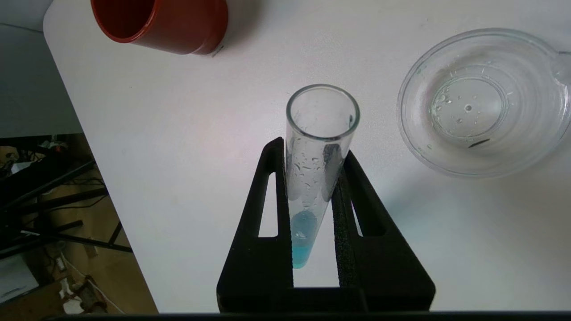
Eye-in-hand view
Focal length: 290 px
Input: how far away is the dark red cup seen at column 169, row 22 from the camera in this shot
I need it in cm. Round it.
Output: 22cm
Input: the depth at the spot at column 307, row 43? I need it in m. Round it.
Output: 0.26m
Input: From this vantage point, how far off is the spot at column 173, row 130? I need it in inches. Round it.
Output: 13in
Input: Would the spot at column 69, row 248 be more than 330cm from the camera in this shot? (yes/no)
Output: No
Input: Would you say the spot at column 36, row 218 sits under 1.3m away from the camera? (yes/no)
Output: No
